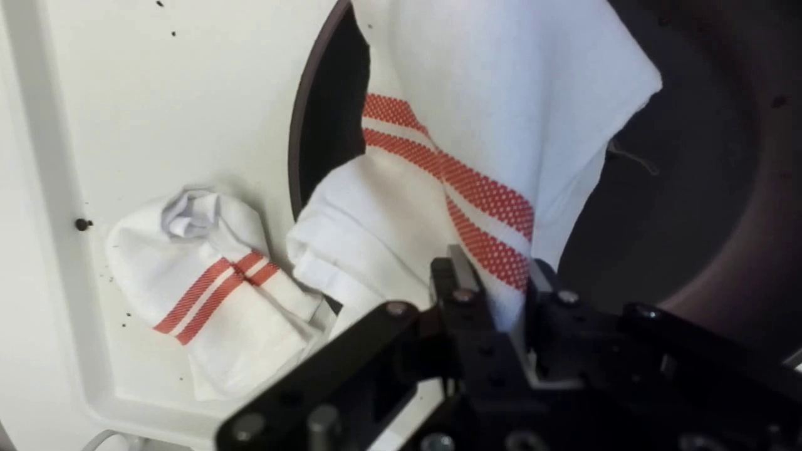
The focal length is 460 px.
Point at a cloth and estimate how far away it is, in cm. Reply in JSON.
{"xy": [207, 290], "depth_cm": 32.6}
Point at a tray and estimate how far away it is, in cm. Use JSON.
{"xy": [157, 80], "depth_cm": 33.3}
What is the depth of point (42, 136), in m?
0.357
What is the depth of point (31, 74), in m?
0.341
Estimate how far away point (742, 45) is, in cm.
25.3
